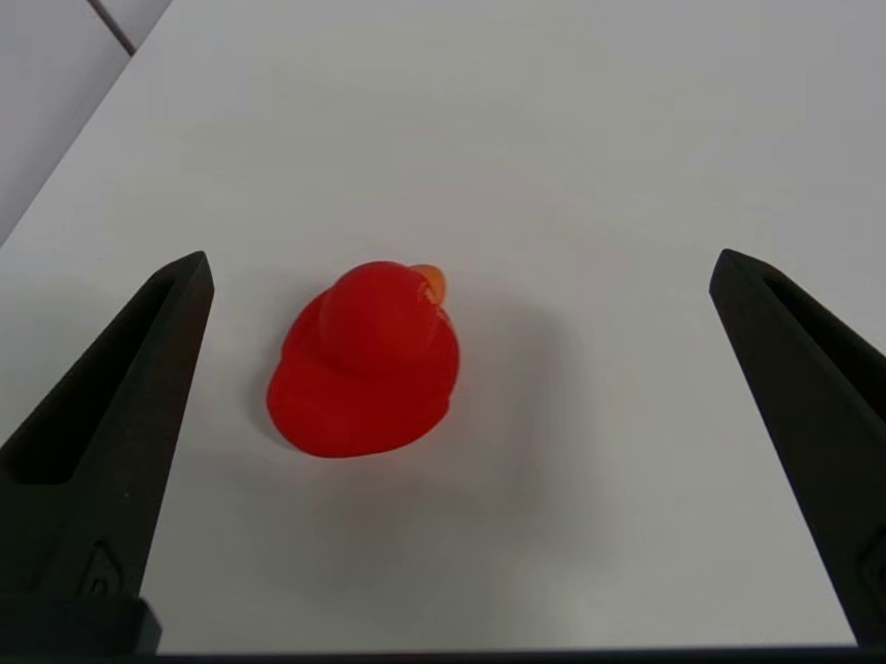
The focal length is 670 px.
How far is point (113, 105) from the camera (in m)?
0.237
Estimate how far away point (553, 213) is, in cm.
19.2
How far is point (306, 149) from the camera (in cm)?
21.5
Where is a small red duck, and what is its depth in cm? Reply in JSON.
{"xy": [362, 382], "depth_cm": 16.0}
